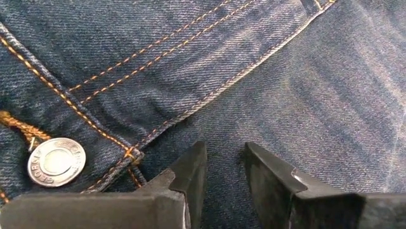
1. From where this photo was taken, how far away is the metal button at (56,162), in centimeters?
9.1 centimeters
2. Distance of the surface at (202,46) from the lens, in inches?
4.7 inches
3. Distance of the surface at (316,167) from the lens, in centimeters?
12.3 centimeters
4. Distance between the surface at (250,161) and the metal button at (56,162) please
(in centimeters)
8.7 centimeters
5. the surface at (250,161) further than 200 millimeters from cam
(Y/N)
N
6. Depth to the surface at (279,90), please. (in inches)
5.2 inches
